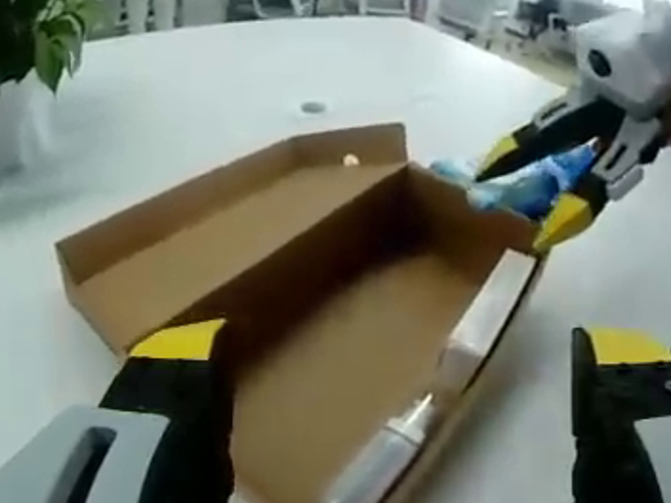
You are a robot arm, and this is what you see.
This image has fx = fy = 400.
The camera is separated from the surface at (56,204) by 15.5 in.
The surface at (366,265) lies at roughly 15.1 in from the camera.
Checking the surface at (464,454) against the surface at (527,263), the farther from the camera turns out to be the surface at (527,263).
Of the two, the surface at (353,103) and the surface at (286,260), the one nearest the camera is the surface at (286,260).
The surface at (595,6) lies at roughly 131.9 in from the camera.
